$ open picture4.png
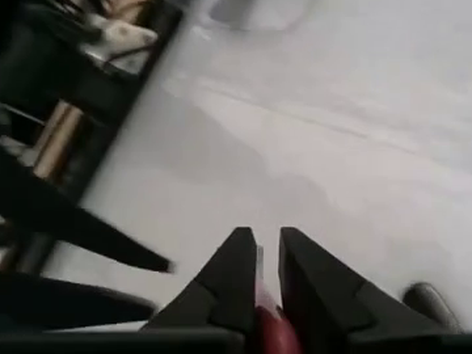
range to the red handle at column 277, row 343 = 7 cm
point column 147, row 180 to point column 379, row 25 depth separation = 11 cm
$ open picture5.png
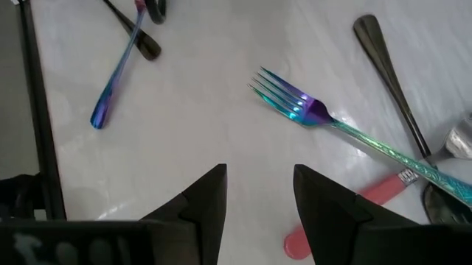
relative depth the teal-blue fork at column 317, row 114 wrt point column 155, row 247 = 15 cm
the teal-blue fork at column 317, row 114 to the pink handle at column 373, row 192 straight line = 7 cm
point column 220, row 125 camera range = 21 cm
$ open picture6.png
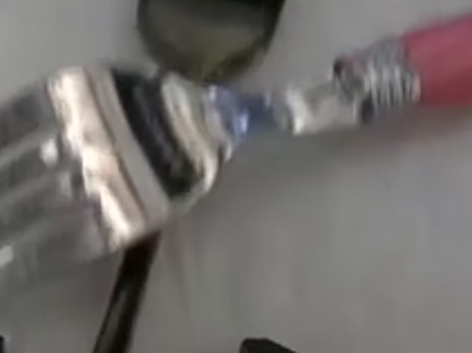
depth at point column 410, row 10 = 17 cm
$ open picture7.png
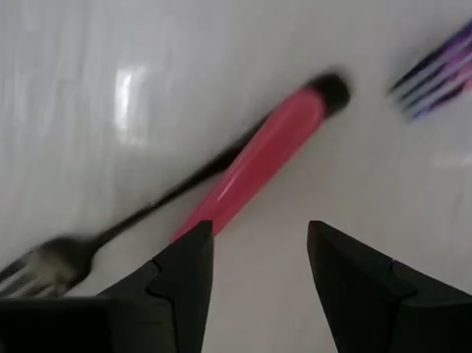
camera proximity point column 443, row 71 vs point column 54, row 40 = point column 54, row 40
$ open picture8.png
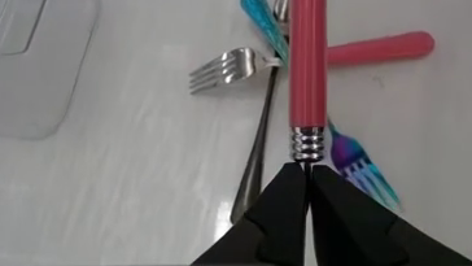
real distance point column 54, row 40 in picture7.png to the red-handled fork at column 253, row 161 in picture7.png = 12 cm
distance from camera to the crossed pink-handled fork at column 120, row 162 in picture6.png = 12 cm
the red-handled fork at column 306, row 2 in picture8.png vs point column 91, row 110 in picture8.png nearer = the red-handled fork at column 306, row 2 in picture8.png
